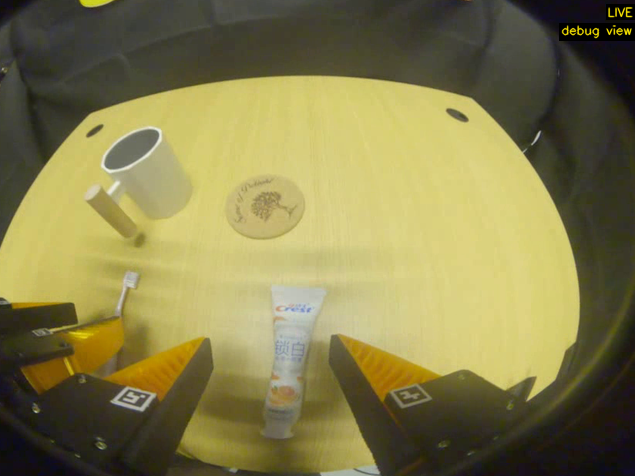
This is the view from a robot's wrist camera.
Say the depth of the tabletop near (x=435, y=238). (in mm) It's roughly 255 millimeters from the lens.
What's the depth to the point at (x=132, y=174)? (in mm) 168 millimeters.
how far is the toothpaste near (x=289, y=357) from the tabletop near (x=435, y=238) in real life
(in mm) About 201 millimeters apart.
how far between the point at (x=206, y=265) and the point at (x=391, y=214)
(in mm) Around 203 millimeters, point to point.
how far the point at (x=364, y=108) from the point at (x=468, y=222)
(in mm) They're about 275 millimeters apart.
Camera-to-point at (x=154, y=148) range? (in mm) About 176 millimeters from the camera.
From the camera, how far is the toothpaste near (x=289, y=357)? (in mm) Close to 158 millimeters.
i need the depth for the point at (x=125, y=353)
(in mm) Roughly 164 millimeters from the viewpoint.
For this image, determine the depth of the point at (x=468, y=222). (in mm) It's roughly 267 millimeters from the lens.
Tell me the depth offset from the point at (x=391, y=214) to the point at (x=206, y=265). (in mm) Something like -43 millimeters.
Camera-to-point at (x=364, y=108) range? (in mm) Roughly 375 millimeters from the viewpoint.
